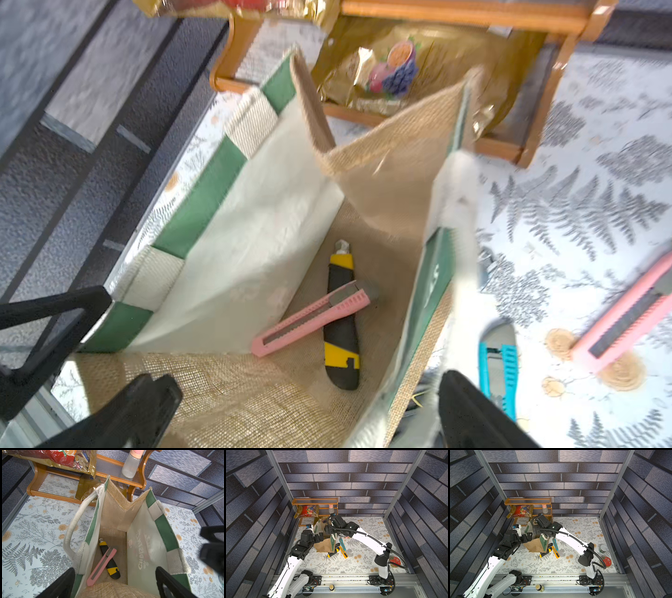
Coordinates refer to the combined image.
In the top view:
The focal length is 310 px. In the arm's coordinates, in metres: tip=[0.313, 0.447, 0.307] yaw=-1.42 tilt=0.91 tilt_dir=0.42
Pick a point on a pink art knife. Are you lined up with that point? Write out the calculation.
Pink art knife: pixel (311, 318)
Where the gripper would land if lowered vertically: (380, 366)
Offset right in the image ≈ -0.071 m
Offset up in the image ≈ 0.046 m
Image right, in the arm's axes = (cos(yaw), sin(yaw)) = (cos(-1.42), sin(-1.42)) = (0.150, -0.989)
Image up, in the arm's axes = (-sin(yaw), cos(yaw)) = (0.989, 0.150)
Move = offset right * image right + offset up * image up = -0.071 * (0.150, -0.989) + 0.046 * (0.989, 0.150) = (0.035, 0.077) m
Goal = tip + move = (0.313, 0.447) + (0.035, 0.077) = (0.348, 0.524) m
Distance to move = sqrt(0.035^2 + 0.077^2) = 0.085 m
Lined up (within 0.02 m)? 0.085 >= 0.02, so no
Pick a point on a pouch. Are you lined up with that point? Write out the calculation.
Pouch: pixel (259, 218)
Where the gripper would land if lowered vertically: (380, 366)
Offset right in the image ≈ -0.084 m
Offset up in the image ≈ 0.115 m
Image right, in the arm's axes = (cos(yaw), sin(yaw)) = (cos(-1.42), sin(-1.42)) = (0.150, -0.989)
Image up, in the arm's axes = (-sin(yaw), cos(yaw)) = (0.989, 0.150)
Move = offset right * image right + offset up * image up = -0.084 * (0.150, -0.989) + 0.115 * (0.989, 0.150) = (0.101, 0.100) m
Goal = tip + move = (0.313, 0.447) + (0.101, 0.100) = (0.414, 0.547) m
Distance to move = sqrt(0.101^2 + 0.100^2) = 0.142 m
Lined up (within 0.02 m)? 0.142 >= 0.02, so no
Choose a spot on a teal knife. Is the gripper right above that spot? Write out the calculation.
Teal knife: pixel (498, 375)
Where the gripper would land if lowered vertically: (380, 366)
Offset right in the image ≈ 0.113 m
Offset up in the image ≈ -0.005 m
Image right, in the arm's axes = (cos(yaw), sin(yaw)) = (cos(-1.42), sin(-1.42)) = (0.150, -0.989)
Image up, in the arm's axes = (-sin(yaw), cos(yaw)) = (0.989, 0.150)
Move = offset right * image right + offset up * image up = 0.113 * (0.150, -0.989) + (-0.005) * (0.989, 0.150) = (0.012, -0.113) m
Goal = tip + move = (0.313, 0.447) + (0.012, -0.113) = (0.325, 0.334) m
Distance to move = sqrt(0.012^2 + (-0.113)^2) = 0.114 m
Lined up (within 0.02 m)? 0.114 >= 0.02, so no
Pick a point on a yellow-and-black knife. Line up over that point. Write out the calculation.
Yellow-and-black knife: pixel (341, 268)
Where the gripper would land if lowered vertically: (380, 366)
Offset right in the image ≈ -0.034 m
Offset up in the image ≈ 0.099 m
Image right, in the arm's axes = (cos(yaw), sin(yaw)) = (cos(-1.42), sin(-1.42)) = (0.150, -0.989)
Image up, in the arm's axes = (-sin(yaw), cos(yaw)) = (0.989, 0.150)
Move = offset right * image right + offset up * image up = -0.034 * (0.150, -0.989) + 0.099 * (0.989, 0.150) = (0.093, 0.048) m
Goal = tip + move = (0.313, 0.447) + (0.093, 0.048) = (0.406, 0.495) m
Distance to move = sqrt(0.093^2 + 0.048^2) = 0.105 m
Lined up before the move (within 0.02 m)? 0.105 >= 0.02, so no
